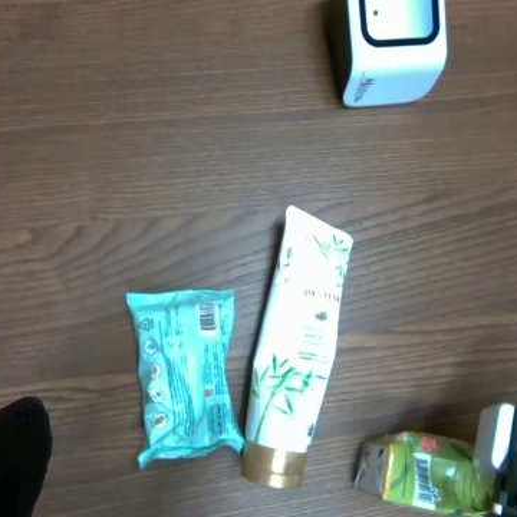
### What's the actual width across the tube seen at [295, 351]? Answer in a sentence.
To grasp the tube seen at [295, 351], the gripper must open about 6.0 cm.

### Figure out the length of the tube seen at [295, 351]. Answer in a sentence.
Physically, the tube seen at [295, 351] is about 20.3 cm in length.

